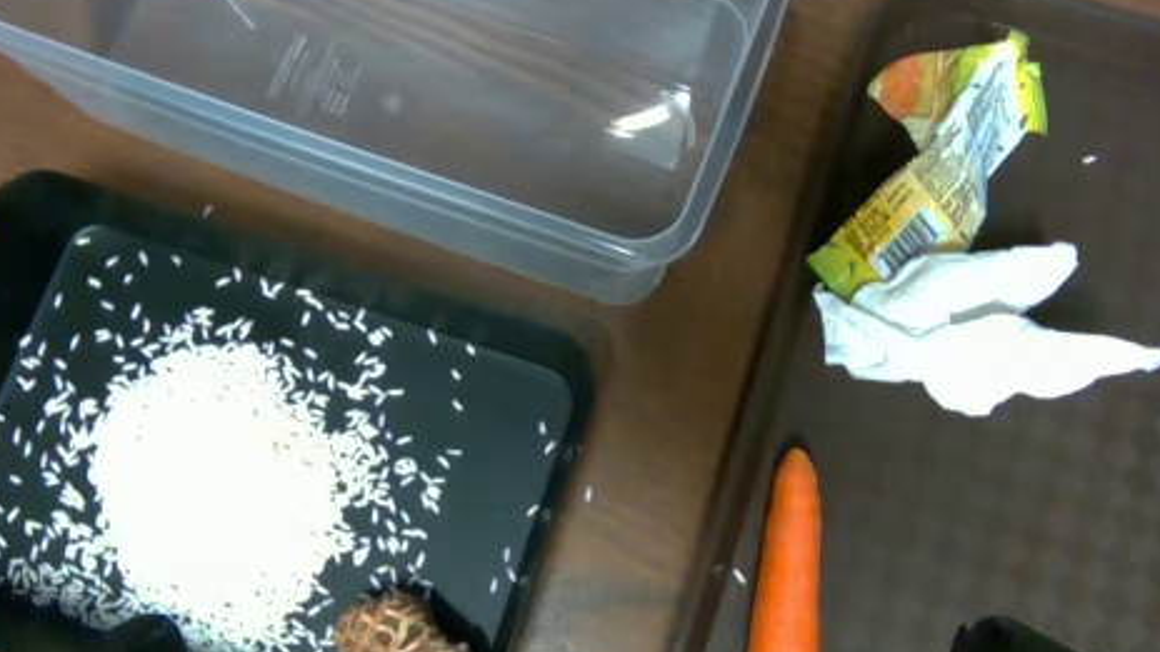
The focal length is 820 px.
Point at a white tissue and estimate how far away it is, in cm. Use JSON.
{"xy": [933, 330], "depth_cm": 32.6}
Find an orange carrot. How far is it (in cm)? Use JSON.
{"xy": [783, 635], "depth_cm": 31.5}
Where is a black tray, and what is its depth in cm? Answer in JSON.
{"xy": [1133, 513], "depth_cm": 33.9}
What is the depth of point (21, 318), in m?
0.367
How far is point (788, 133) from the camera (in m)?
0.379
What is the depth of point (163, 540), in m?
0.349
